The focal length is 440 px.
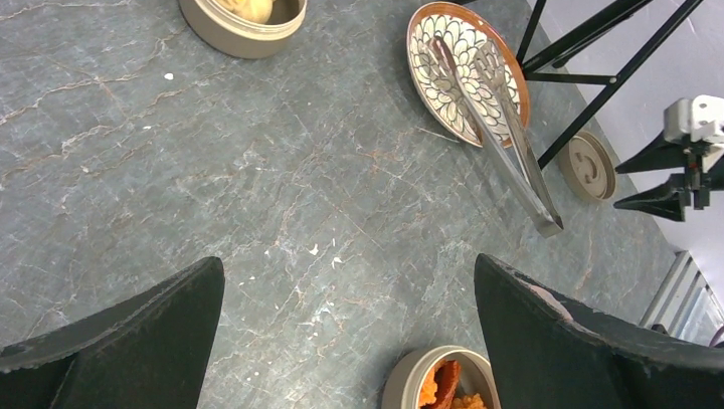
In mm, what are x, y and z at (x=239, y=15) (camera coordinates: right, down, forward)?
(-110, -170, 391)

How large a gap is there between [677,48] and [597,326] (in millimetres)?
771

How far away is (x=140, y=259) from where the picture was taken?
12.90 inches

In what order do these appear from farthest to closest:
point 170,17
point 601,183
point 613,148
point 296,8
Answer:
point 613,148, point 601,183, point 296,8, point 170,17

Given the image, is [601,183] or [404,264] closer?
[404,264]

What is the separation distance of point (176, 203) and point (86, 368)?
30.4cm

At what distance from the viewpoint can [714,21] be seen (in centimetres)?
62.7

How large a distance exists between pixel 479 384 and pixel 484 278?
0.33 m

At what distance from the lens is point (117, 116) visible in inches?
13.76

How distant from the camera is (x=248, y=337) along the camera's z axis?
0.35 m

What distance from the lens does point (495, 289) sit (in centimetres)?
12.6

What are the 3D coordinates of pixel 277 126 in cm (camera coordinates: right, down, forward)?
(-8.3, -7.7, 42.5)

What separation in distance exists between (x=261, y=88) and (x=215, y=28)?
2.69 inches

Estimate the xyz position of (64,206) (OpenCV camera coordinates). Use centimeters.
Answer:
(-21.8, 0.2, 31.2)

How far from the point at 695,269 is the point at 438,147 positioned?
591 millimetres

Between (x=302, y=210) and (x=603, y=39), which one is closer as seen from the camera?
(x=302, y=210)

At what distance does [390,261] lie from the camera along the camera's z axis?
447 mm

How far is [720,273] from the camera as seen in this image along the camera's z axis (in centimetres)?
76.9

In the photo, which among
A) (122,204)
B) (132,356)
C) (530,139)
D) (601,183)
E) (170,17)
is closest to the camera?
(132,356)

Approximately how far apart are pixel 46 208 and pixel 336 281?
0.24 meters

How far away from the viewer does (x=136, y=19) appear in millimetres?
382

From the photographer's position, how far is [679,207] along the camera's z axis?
527 mm
